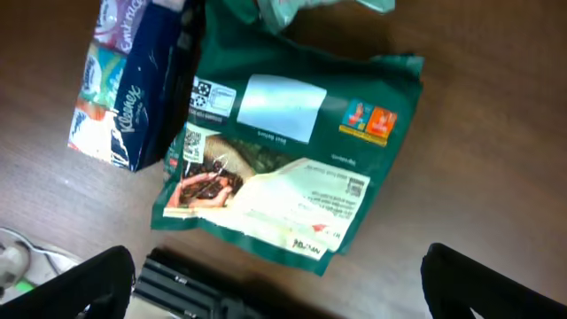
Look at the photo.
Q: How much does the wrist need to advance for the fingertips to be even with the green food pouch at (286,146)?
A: 14.0 cm.
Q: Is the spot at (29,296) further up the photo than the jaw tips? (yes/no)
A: No.
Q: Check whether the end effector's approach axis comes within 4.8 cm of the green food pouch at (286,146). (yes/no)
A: Yes.
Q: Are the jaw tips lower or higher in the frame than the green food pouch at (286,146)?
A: Lower.
